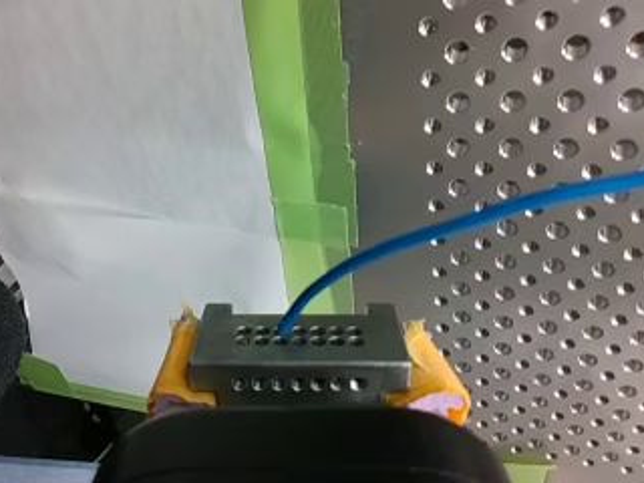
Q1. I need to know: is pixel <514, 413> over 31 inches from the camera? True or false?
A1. false

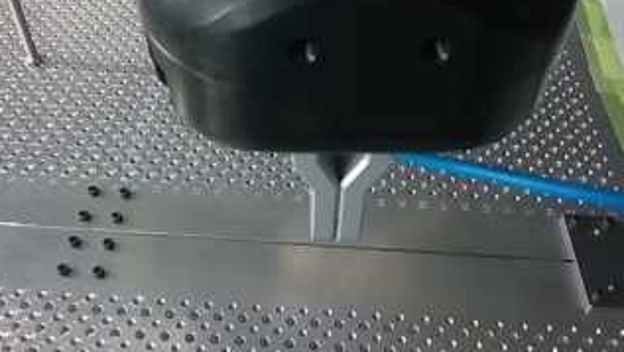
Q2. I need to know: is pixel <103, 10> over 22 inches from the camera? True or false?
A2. true

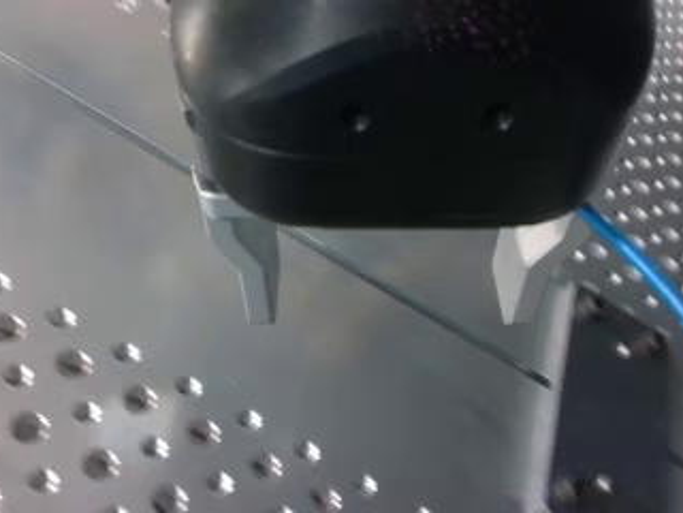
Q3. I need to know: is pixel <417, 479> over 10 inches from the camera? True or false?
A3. false

